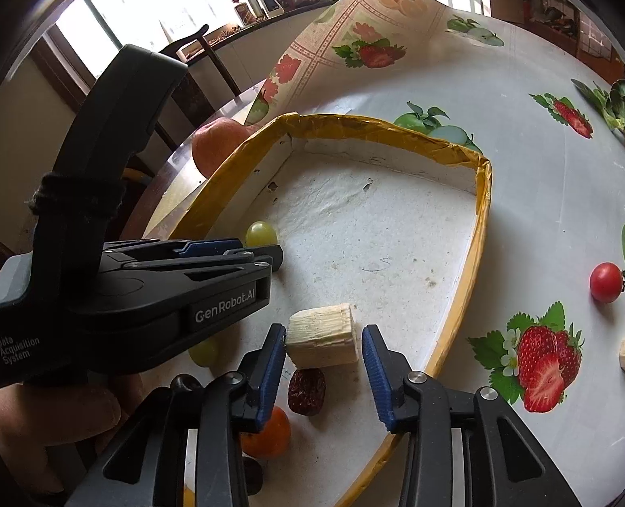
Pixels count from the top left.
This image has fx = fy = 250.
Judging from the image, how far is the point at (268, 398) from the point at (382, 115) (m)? 0.253
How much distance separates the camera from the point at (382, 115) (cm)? 21.7
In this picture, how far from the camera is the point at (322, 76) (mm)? 263
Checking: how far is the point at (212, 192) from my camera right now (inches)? 7.3
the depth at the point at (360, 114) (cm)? 22.9
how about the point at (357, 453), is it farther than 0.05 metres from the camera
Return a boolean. true
